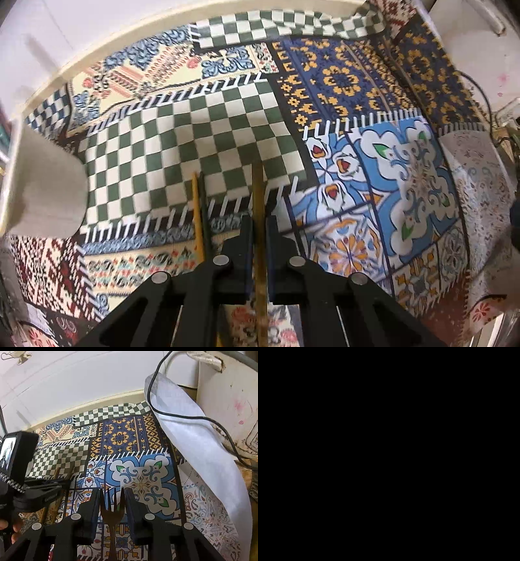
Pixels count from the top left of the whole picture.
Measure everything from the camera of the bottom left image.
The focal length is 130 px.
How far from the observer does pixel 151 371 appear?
28.2cm

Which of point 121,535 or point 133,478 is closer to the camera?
point 121,535

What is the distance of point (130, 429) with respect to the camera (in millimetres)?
308

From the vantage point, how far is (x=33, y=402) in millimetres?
294

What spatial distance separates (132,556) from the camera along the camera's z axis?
0.513 feet

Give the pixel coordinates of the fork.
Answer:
[112,511]

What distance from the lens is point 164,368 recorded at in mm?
276

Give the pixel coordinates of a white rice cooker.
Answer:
(239, 406)

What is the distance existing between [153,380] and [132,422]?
121mm

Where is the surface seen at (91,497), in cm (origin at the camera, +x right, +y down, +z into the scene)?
(-3.1, 3.5, 10.2)

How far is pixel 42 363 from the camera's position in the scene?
0.21 meters

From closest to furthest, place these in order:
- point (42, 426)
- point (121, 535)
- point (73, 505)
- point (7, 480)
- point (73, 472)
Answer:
point (7, 480) → point (121, 535) → point (73, 505) → point (73, 472) → point (42, 426)

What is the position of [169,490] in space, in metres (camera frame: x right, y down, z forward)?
(0.072, 0.059, 0.212)

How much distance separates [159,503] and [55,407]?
0.38 metres

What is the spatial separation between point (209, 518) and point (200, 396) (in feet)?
0.82

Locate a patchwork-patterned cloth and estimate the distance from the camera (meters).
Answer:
(120, 439), 0.295 meters

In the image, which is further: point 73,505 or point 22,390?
point 22,390

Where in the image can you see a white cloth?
(197,452)

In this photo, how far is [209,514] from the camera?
0.16 metres

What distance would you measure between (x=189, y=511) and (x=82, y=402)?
38.0 cm

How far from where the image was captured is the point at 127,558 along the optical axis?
0.508ft
